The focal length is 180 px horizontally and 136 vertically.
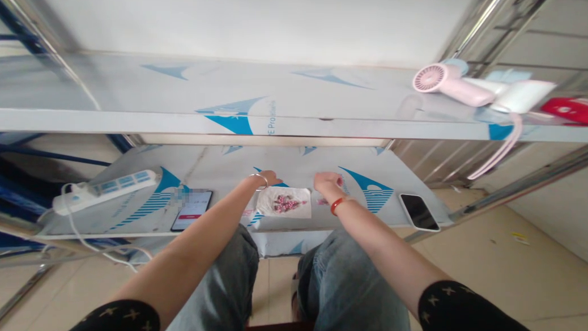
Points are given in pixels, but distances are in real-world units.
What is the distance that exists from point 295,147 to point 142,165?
24.48 inches

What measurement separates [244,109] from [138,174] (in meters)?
0.64

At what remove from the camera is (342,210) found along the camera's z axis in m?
0.36

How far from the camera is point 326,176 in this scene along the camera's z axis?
501 mm

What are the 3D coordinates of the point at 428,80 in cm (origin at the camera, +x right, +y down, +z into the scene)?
(24.8, -21.0, 32.2)

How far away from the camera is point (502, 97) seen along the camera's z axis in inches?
10.59

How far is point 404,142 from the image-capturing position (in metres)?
0.92

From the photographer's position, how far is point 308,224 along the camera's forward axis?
0.56m

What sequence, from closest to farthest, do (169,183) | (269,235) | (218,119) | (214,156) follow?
1. (218,119)
2. (169,183)
3. (214,156)
4. (269,235)

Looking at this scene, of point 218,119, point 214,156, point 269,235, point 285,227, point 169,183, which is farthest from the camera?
point 269,235

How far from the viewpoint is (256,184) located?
39.5cm

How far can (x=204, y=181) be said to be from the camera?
0.65 metres

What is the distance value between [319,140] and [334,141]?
2.98 inches

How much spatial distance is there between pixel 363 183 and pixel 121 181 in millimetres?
821

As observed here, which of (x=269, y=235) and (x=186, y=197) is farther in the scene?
(x=269, y=235)

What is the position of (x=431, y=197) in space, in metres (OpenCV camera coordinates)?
(0.480, 0.144, 0.661)

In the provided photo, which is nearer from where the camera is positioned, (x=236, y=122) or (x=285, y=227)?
(x=236, y=122)

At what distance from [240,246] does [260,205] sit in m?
0.26

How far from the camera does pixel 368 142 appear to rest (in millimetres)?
907

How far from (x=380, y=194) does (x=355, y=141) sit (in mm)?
403

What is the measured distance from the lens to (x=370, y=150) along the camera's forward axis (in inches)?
34.89

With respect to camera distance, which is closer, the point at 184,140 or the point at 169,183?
the point at 169,183

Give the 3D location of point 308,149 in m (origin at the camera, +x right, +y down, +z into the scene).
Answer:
(0.068, -0.105, 0.856)
